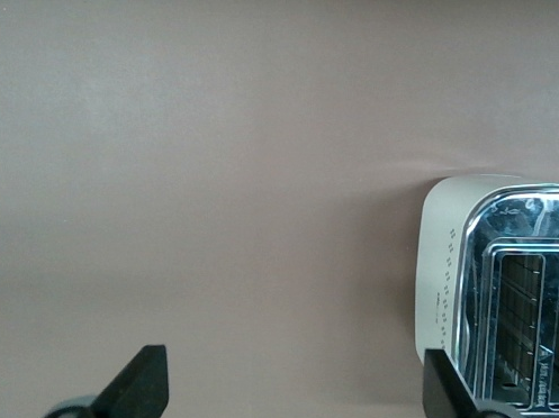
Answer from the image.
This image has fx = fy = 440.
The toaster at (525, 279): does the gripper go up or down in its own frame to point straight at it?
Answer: down
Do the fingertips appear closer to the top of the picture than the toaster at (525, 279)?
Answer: no
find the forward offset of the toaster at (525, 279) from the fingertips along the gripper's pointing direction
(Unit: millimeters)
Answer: 219 millimeters
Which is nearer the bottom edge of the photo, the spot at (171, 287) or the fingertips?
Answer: the fingertips
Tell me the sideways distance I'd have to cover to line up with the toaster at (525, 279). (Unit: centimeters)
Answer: 19.0 centimeters right
